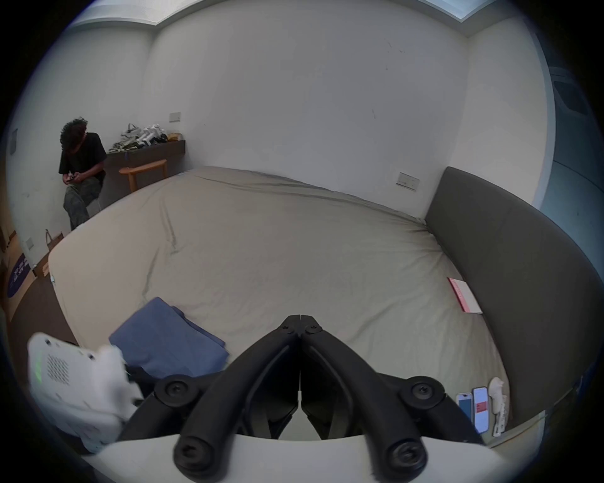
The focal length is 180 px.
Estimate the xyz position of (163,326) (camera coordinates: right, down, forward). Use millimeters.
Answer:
(-318, 194, 298)

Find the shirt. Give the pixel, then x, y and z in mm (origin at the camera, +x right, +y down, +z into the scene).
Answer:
(167, 341), at (-292, 215, 274)

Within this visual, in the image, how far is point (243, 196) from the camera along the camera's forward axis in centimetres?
95.7

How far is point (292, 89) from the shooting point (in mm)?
979

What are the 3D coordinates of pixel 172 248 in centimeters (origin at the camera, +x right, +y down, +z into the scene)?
(-45.1, 2.4, 51.3)

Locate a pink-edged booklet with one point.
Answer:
(463, 295)

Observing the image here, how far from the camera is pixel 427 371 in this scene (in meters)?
0.30

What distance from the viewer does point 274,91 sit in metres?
1.00

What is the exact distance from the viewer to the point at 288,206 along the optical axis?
0.93 metres

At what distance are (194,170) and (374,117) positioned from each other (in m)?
1.46

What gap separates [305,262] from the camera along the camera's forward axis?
594 millimetres

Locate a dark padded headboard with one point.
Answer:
[510, 262]

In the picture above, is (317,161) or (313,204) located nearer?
(313,204)

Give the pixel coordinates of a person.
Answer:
(81, 170)

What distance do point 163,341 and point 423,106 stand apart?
1.75 metres

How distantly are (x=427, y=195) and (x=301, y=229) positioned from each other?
43.81 inches

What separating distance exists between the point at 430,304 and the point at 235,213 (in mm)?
888

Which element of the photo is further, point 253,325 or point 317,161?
point 317,161

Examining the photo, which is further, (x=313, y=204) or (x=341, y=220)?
(x=313, y=204)

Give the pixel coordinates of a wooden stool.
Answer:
(143,167)

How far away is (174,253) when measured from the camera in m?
0.50

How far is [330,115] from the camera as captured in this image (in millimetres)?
1044
